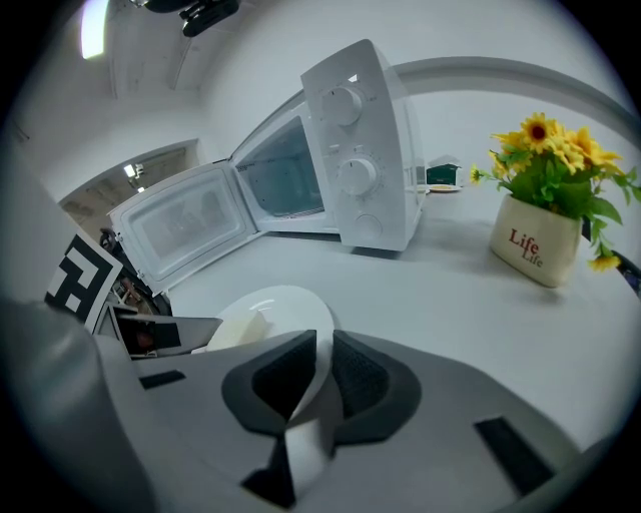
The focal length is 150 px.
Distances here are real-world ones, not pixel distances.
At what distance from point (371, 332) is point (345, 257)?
0.440 ft

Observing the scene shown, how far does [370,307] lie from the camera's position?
144 mm

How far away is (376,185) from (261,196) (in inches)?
16.30

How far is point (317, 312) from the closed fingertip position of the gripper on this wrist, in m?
0.03

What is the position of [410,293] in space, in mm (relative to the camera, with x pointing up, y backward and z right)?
(-38, -144, 91)

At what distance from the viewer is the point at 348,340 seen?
3.59 inches

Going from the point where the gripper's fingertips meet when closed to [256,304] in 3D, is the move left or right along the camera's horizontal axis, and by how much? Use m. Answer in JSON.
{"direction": "left", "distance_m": 0.068}

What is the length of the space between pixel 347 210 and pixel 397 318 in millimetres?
141

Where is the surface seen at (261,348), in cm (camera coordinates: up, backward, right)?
(-5.2, -7.5, -3.5)

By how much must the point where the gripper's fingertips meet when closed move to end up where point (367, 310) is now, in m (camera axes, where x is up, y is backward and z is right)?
(0.000, -0.035, 0.050)

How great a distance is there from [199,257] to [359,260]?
417 mm

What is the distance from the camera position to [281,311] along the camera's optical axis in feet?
0.49

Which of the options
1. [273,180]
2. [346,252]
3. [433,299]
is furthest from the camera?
[273,180]

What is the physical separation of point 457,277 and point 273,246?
35.4 centimetres

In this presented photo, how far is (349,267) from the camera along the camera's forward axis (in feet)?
0.69

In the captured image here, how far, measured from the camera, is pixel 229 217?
0.40 meters

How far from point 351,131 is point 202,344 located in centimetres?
25.2

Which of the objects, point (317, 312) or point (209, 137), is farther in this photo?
point (209, 137)

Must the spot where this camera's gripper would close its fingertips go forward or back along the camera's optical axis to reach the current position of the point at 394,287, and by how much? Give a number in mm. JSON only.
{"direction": "forward", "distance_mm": 51}

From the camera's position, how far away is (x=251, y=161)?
376 mm

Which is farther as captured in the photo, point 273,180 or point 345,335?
point 273,180

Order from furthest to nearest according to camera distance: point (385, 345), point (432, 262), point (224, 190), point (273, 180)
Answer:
point (273, 180) > point (224, 190) > point (432, 262) > point (385, 345)

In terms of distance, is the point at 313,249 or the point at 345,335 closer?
the point at 345,335

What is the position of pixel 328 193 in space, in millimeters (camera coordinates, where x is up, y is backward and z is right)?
(103, -237, 7)

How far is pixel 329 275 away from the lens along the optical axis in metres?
0.21

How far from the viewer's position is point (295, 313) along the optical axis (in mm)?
143

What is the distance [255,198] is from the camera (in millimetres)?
432
